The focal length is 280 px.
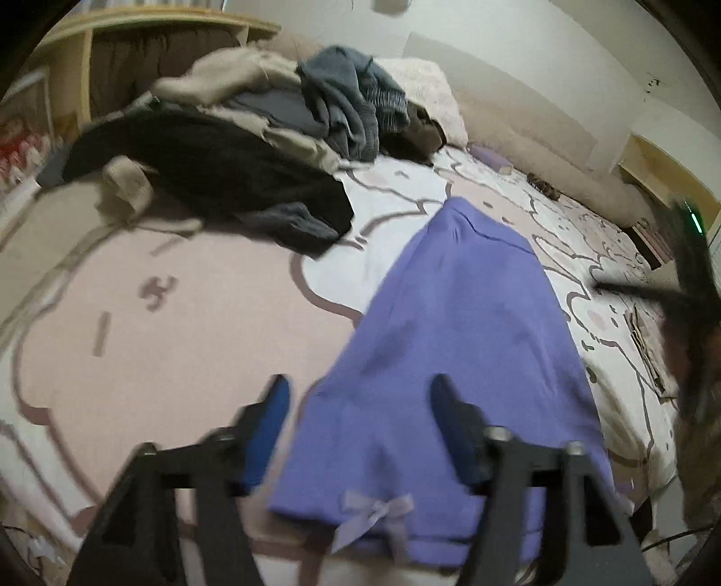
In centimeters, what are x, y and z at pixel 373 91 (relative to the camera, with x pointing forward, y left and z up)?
(39.9, -2.9, 40.6)

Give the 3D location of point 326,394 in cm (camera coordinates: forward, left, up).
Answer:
(16.1, 1.9, -5.2)

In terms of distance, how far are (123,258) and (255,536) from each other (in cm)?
23.7

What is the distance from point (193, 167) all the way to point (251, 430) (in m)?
0.246

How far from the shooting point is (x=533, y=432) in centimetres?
16.7

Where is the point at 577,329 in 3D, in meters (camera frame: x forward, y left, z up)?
(0.303, -0.314, -0.029)

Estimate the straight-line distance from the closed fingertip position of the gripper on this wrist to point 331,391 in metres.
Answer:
0.039

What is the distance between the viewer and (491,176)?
0.657 metres

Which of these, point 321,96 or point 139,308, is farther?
point 321,96

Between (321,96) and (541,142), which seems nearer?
(321,96)

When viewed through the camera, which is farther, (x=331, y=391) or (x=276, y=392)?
(x=331, y=391)

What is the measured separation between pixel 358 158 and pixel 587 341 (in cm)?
48.2

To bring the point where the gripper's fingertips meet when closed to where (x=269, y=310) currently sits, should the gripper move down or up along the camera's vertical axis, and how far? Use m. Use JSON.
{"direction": "up", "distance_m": 0.033}

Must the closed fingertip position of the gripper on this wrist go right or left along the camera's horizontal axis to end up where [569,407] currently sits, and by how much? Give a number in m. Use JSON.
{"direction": "right", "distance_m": 0.194}

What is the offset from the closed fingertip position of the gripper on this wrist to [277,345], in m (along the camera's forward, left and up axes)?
(0.051, 0.054, 0.010)

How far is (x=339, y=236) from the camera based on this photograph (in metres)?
0.284

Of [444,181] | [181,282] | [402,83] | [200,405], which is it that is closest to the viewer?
[200,405]

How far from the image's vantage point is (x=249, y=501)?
0.366 ft

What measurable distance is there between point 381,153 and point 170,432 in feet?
1.960

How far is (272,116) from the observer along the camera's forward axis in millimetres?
303

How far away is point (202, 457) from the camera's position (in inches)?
2.51

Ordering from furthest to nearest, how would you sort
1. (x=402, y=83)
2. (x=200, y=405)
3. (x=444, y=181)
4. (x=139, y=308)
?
1. (x=402, y=83)
2. (x=444, y=181)
3. (x=139, y=308)
4. (x=200, y=405)

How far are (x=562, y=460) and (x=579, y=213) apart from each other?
1185mm

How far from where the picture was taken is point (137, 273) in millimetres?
175

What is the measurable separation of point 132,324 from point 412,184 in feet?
1.528

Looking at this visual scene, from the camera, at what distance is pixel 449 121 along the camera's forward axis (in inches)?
27.28

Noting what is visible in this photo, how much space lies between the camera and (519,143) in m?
0.816
